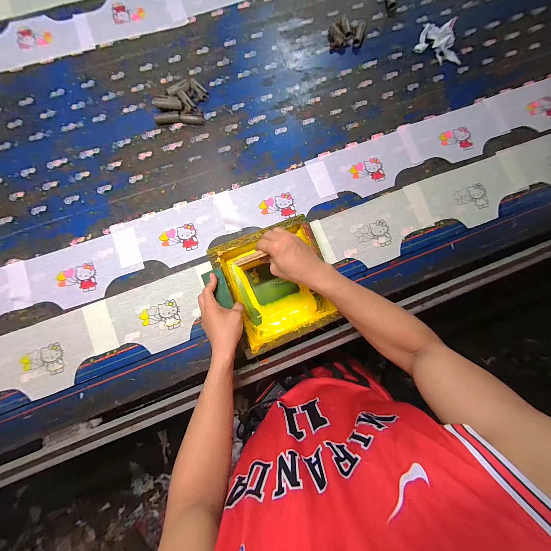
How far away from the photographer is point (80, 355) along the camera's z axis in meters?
0.504

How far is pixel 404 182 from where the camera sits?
22.43 inches

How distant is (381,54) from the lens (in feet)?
2.027

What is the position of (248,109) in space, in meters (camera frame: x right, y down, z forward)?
(-0.069, -0.422, 0.589)

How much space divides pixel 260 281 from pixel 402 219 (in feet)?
1.229

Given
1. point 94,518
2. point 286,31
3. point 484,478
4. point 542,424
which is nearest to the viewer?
point 484,478

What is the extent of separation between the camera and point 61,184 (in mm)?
548

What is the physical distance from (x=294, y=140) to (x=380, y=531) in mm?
675

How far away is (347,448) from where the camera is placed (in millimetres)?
305

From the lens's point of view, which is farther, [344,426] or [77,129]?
[77,129]

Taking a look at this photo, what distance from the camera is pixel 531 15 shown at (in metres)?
0.636

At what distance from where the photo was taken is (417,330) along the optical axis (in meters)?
0.360

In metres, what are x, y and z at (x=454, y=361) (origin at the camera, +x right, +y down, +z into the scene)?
(0.242, 0.117, 0.313)

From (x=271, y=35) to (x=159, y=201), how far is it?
1.786ft

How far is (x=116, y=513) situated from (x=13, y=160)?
5.868ft

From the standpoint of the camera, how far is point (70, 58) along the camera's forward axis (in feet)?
1.964

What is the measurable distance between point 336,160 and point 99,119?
0.598 m

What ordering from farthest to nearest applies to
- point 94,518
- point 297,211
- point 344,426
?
1. point 94,518
2. point 297,211
3. point 344,426

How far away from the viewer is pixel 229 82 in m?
0.599

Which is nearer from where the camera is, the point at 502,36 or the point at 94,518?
the point at 502,36

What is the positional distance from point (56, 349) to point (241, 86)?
0.762m

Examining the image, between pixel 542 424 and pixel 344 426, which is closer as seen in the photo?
pixel 542 424

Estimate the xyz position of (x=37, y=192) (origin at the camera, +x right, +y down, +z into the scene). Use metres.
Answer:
(-0.560, -0.196, 0.545)
